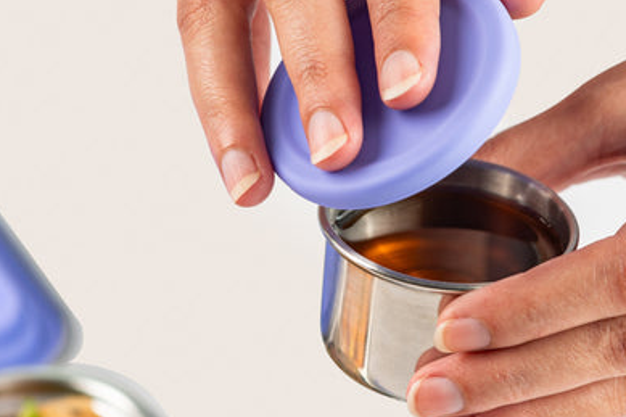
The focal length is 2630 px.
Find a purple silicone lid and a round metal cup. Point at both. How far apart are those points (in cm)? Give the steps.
Purple silicone lid: at (415, 129), depth ≈ 64.4 cm
Round metal cup: at (406, 301), depth ≈ 65.7 cm
Difference in the image plane ≈ 4.2 cm
Depth difference = 65.7 - 64.4 = 1.3 cm
Total distance = sqrt(difference in the image plane^2 + depth difference^2) = sqrt(4.2^2 + 1.3^2) = 4.4 cm
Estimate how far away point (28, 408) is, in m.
0.789
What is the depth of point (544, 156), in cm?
76.0
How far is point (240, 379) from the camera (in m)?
0.851
